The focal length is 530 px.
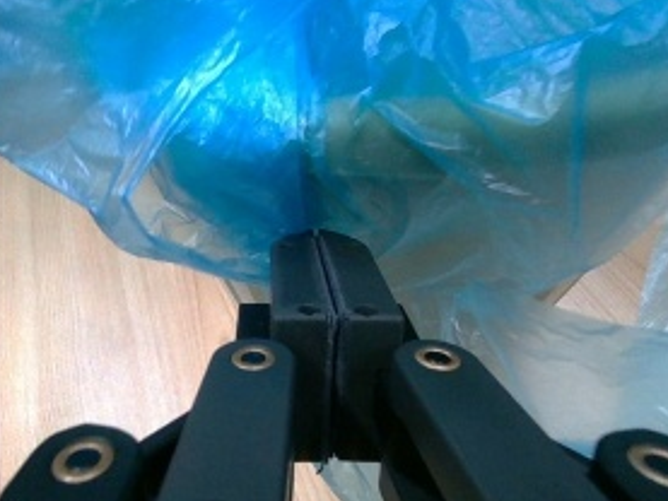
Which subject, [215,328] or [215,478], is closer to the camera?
[215,478]

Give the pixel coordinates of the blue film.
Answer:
(235,97)

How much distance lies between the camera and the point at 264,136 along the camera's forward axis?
0.094 metres

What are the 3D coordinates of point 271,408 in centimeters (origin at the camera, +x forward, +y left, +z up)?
(6.1, 0.8, -1.9)

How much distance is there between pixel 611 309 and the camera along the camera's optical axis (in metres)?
0.285

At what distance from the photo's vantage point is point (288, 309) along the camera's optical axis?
0.260ft

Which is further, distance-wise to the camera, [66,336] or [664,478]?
[66,336]

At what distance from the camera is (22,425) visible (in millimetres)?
250

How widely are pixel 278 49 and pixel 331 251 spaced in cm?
3.8

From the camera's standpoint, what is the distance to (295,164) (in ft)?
0.316

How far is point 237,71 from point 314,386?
0.186 feet

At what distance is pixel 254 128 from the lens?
0.094 metres

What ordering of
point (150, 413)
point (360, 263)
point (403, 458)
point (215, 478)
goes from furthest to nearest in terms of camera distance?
point (150, 413) → point (360, 263) → point (403, 458) → point (215, 478)

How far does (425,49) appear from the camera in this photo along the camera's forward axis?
9.4 cm

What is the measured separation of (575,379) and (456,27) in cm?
21.9

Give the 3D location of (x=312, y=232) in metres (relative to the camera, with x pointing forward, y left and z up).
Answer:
(0.116, 0.005, 0.004)

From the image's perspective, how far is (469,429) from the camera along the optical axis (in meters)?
0.060
